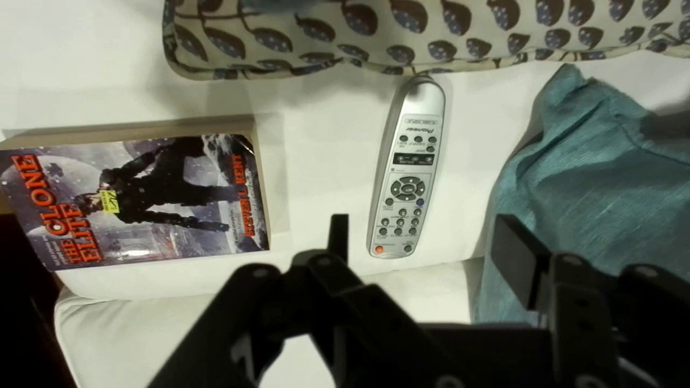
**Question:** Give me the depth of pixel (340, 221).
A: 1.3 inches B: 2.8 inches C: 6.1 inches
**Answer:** C

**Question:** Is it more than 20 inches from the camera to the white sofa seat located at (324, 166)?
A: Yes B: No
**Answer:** B

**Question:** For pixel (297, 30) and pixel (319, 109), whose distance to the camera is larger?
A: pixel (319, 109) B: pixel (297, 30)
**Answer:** A

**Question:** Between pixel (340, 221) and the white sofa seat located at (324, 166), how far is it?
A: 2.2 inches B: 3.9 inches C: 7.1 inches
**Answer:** C

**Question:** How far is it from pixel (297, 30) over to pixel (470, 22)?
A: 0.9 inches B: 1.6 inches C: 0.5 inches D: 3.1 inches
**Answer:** D

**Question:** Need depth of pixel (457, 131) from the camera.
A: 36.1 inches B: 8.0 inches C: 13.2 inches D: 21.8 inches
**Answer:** C

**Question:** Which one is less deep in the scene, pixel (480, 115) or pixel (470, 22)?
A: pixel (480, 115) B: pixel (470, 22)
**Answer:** B

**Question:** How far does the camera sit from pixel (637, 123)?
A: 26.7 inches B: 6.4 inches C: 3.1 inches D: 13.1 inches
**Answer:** D

